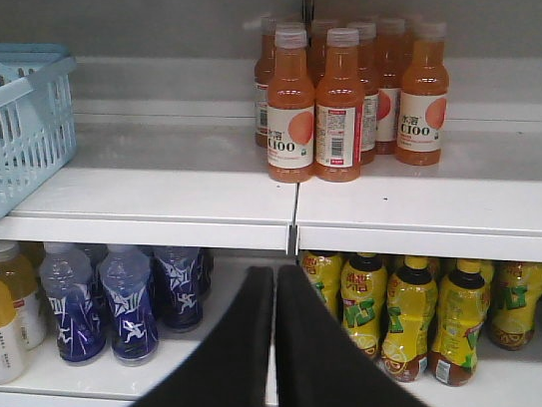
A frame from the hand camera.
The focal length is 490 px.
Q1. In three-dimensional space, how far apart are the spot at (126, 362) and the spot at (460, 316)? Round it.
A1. About 0.50 metres.

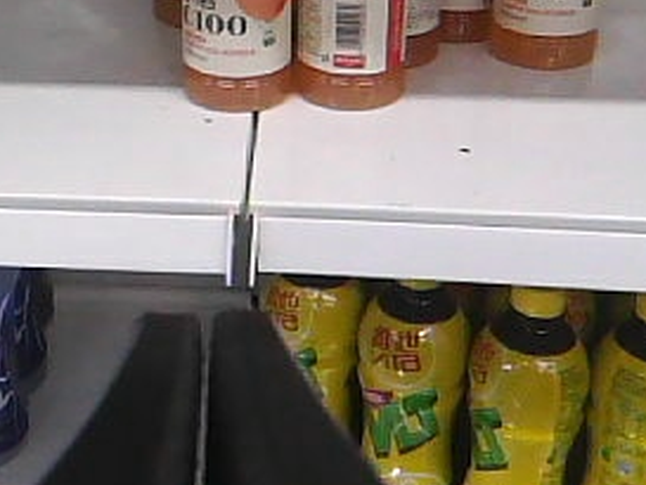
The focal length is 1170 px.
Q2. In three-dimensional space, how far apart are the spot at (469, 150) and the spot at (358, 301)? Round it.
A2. About 0.15 metres.

